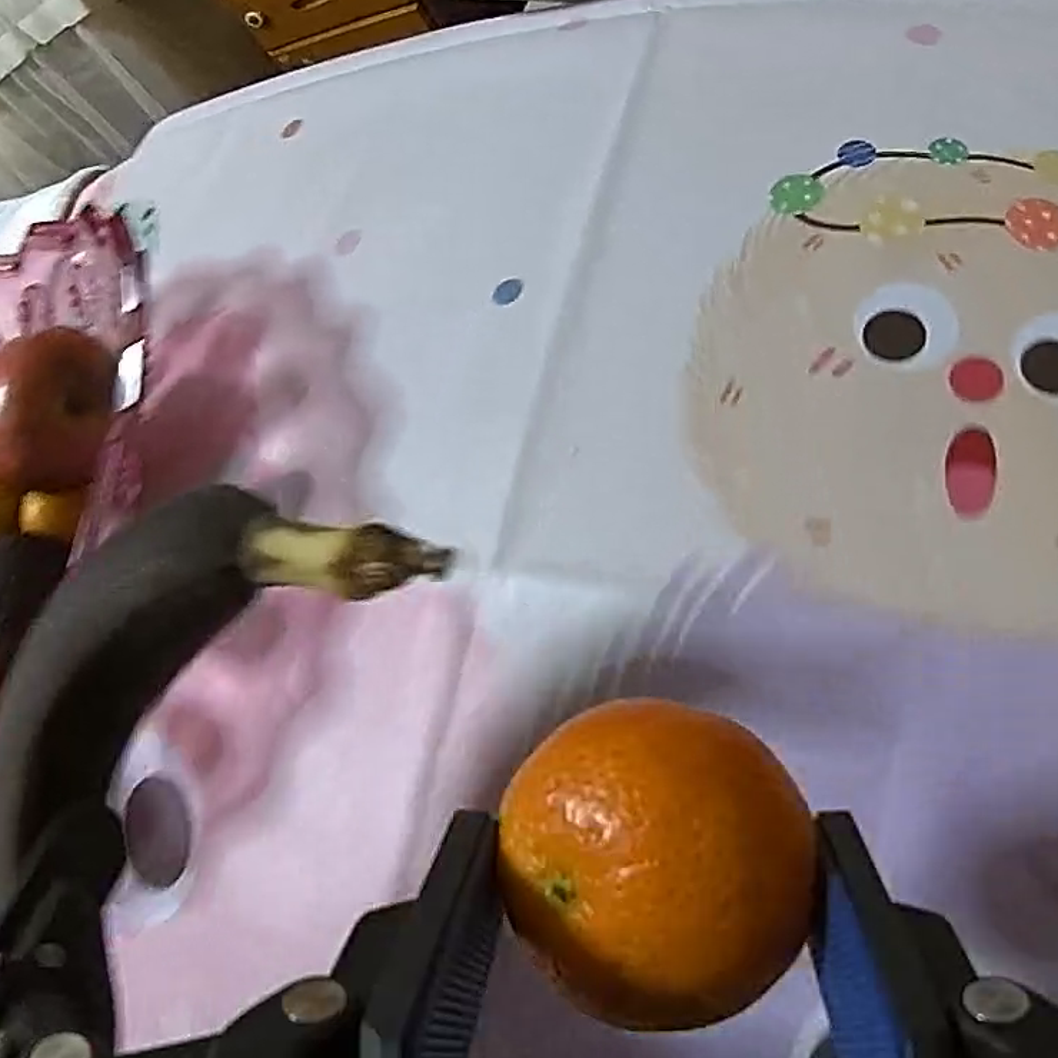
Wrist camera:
To slide the orange at column 651, row 831 horizontally in the image until it touches the red apple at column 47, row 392, which way does the orange at column 651, row 831 move, right or left?
Left
Rejecting the object shown lower in the frame, which of the orange at column 651, row 831 or the red apple would be chosen?
The red apple
Trimming the image from the top edge downward, which of the red apple or the orange at column 651, row 831 stays visible longer?
The orange
If I tell someone to run a cable straight from the camera to one object, which needs less cable, the red apple or the orange at column 651, row 831?
The orange
Which half of the picture would contain the red apple, left or right, after a flip that keeps the top and bottom edges where they are?
Right
